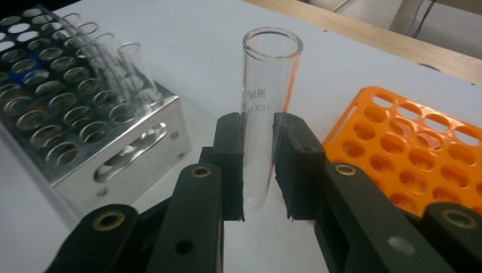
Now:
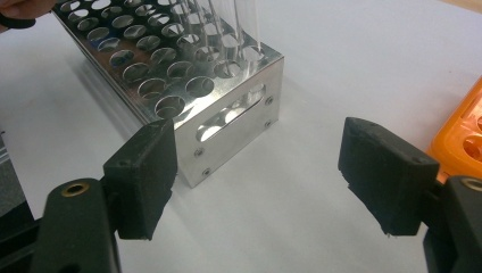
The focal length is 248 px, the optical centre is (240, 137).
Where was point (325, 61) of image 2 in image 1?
[238, 91]
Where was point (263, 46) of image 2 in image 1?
[159, 88]
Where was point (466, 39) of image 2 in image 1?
[353, 66]
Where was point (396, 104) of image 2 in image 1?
hidden
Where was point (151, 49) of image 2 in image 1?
[51, 95]
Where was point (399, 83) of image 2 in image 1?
[300, 108]
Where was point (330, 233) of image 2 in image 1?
[233, 254]
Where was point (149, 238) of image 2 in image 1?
on the gripper
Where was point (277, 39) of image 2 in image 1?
[196, 71]
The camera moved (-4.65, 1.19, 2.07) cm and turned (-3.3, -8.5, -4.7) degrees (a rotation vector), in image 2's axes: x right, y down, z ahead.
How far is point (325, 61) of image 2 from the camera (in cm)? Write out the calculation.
Same point in image 1: (238, 91)
Lens distortion: small
Corrected for the turn = (238, 91) rotated by (3.3, 8.5, 4.7) degrees = (280, 77)
Parallax in x = 280 - 325 = -45 px
Pixels from centre = 280 - 240 = 40 px
Depth = (focal length · move right - pixels from centre · move ahead) / parallax = (248 · (-4.65) - 40 · 2.07) / (-45) = (-1153.2 - 82.8) / (-45) = -1236 / (-45) = 27.5 cm
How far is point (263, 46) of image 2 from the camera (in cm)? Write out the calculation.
Same point in image 1: (159, 88)
Lens distortion: small
Corrected for the turn = (159, 88) rotated by (3.3, 8.5, 4.7) degrees = (202, 70)
Parallax in x = 202 - 263 = -61 px
Pixels from centre = 202 - 240 = -38 px
Depth = (focal length · move right - pixels from centre · move ahead) / parallax = (248 · (-4.65) - (-38) · 2.07) / (-61) = (-1153.2 - (-78.66)) / (-61) = -1074.54 / (-61) = 17.6 cm
